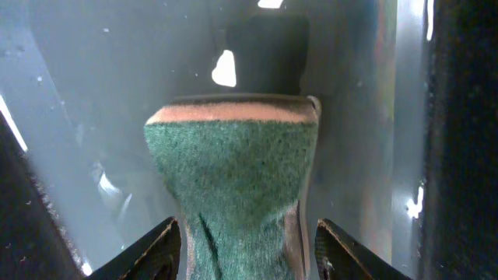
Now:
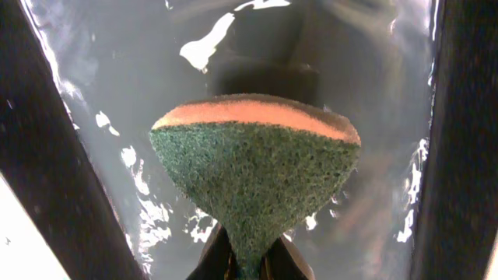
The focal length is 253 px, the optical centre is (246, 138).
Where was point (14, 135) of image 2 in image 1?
out of view
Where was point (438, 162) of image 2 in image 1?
[438, 198]
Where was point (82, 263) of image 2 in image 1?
out of view
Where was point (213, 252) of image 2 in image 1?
on the gripper
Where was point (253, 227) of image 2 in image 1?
moved
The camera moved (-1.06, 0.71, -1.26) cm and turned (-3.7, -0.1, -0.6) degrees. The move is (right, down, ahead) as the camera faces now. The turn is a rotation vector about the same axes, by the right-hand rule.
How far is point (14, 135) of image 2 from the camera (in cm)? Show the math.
Match in image 1: out of view, so can't triangulate
Depth ≈ 10.3 cm
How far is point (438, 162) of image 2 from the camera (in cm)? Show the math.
Match in image 1: (438, 198)
Lens distortion: small
Without the rotation = (438, 198) rotated by (3.7, 0.1, 0.6) degrees = (436, 183)
Parallax in y = 183 - 162 = 21 px
Pixels from centre = 183 - 138 = 45 px
Depth = (focal length * move down - pixels from centre * move ahead) / parallax = (253 * 0.71 - 45 * (-1.26)) / 21 = (179.63 - (-56.7)) / 21 = 236.33 / 21 = 11.3 cm
